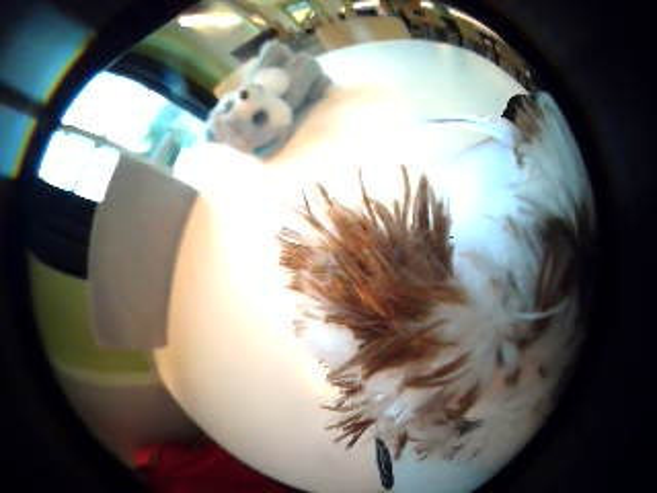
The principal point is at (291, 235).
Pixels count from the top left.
Is distance camera to the spot at pixel (202,300) smaller than 36 centimetres? Answer in JSON. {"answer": true}
Would the spot at pixel (304,163) be farther from the viewpoint than the spot at pixel (148,239)? Answer in JSON. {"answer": false}
Which sits closer to the camera, the spot at pixel (239,350) or the spot at pixel (226,261), in this frame? Answer in JSON. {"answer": "spot at pixel (239,350)"}
What depth does the camera see the spot at pixel (247,282) at in centimeters? Answer in JSON. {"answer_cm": 13.9}
Please give distance of the spot at pixel (202,300) from the spot at pixel (239,350). In centimeters, please. Answer in JSON. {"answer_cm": 8.2}
Guess how far the spot at pixel (239,333) is from the lens. In centimeters, please. Answer in JSON. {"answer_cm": 13.0}
